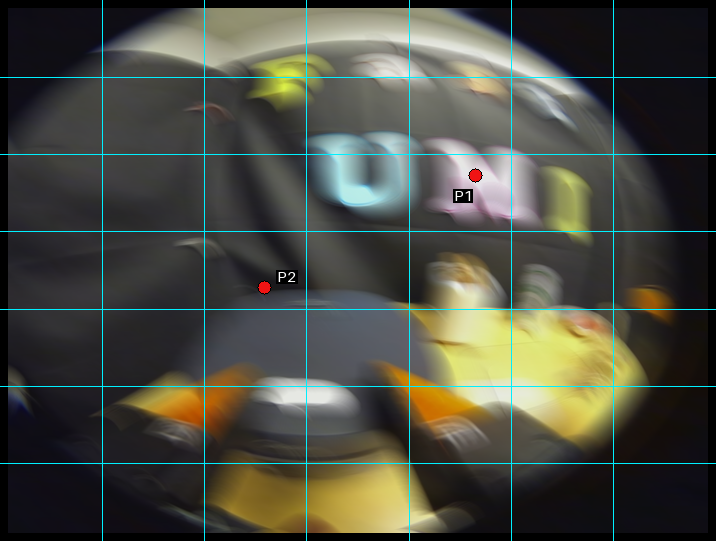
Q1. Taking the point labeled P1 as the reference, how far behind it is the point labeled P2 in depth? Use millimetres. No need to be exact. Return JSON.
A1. {"estimate_mm": 172}

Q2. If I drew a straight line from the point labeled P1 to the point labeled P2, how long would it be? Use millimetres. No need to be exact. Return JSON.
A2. {"estimate_mm": 894}

